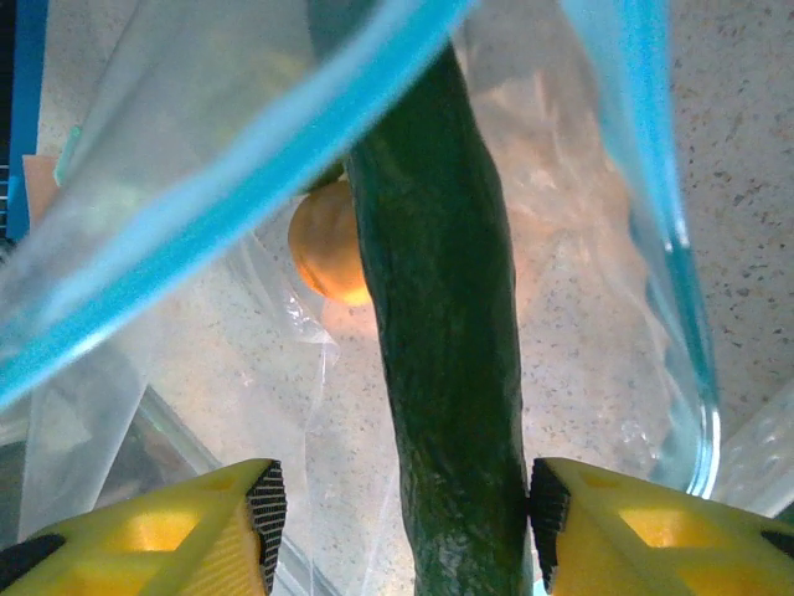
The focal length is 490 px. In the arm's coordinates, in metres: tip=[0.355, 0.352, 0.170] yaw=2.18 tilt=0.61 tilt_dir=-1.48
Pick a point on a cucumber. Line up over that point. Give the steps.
Cucumber: pixel (434, 235)
Where the gripper would land: (406, 483)
Error right in the image ≈ 0.005 m
Error up in the image ≈ 0.048 m
Image right, in the arm's axes = (cos(yaw), sin(yaw)) = (cos(2.18), sin(2.18)) = (-0.572, 0.820)
Image up, in the arm's axes = (-sin(yaw), cos(yaw)) = (-0.820, -0.572)
Move = error right · image right + error up · image up = 0.005 · (-0.572, 0.820) + 0.048 · (-0.820, -0.572) = (-0.042, -0.023) m
Goal = tip + move = (0.355, 0.352) + (-0.042, -0.023) = (0.313, 0.329) m
Distance to move = √((-0.042)² + (-0.023)²) = 0.048 m
Lined up before moving (within 0.02 m)? 0.048 ≥ 0.02, so no
